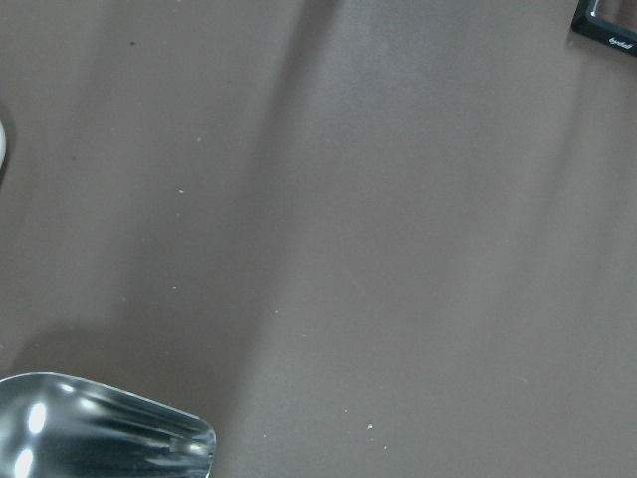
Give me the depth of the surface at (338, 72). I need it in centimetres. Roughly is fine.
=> About 31 cm.
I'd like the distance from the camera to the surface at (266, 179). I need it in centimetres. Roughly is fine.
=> Depth: 31 cm.
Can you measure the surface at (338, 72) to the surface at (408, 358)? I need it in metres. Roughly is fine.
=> About 0.20 m, straight-line.
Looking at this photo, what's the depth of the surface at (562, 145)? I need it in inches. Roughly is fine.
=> Roughly 13 in from the viewpoint.
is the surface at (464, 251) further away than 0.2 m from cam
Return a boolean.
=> true
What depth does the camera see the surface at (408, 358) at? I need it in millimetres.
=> It's about 312 mm away.
